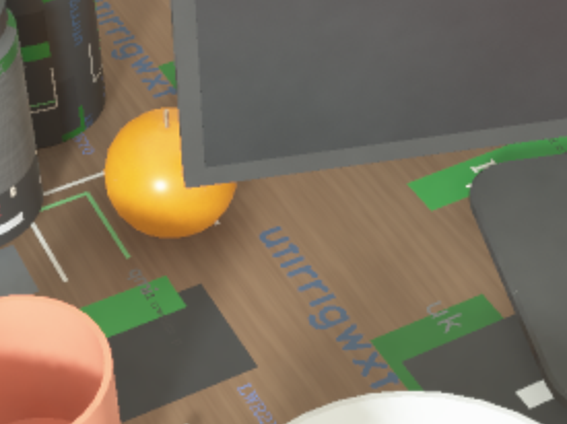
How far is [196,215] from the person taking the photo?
72.0 cm

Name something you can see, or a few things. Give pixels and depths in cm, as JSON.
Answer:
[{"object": "mug", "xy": [7, 402], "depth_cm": 65.0}]

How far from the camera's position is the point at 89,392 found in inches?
25.01

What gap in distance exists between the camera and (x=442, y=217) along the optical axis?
761 mm

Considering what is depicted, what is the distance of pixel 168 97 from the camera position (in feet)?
2.73
